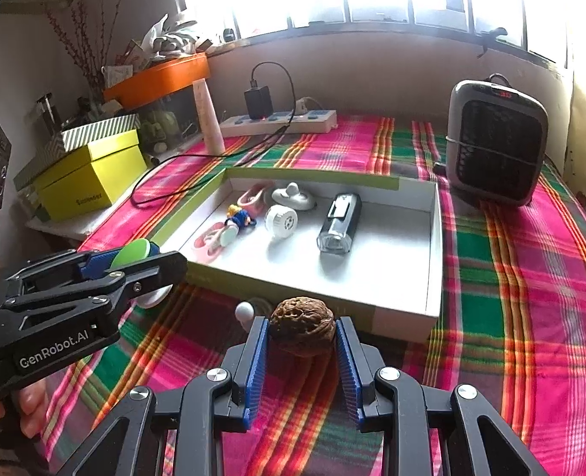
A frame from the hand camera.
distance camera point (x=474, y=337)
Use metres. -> 0.139 m
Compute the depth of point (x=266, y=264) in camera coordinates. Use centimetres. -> 22.3 cm
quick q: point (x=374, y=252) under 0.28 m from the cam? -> yep
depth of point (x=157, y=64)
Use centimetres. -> 42.3 cm
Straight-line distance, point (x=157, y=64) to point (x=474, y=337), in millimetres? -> 678 mm
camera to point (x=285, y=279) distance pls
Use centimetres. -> 20.7 cm
